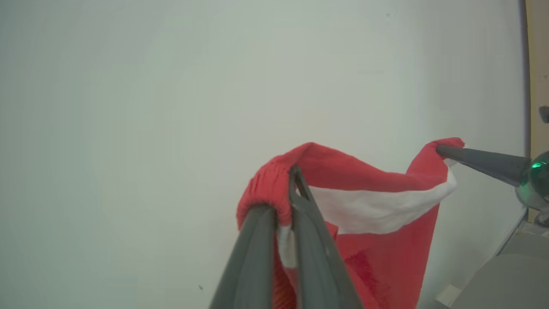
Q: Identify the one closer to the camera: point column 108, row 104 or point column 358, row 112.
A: point column 108, row 104
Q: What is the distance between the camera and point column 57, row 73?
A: 26.0 centimetres
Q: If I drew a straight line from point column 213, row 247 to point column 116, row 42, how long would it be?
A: 31.6 centimetres
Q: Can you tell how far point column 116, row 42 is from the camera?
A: 27.5 centimetres
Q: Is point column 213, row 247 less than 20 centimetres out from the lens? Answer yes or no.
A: no
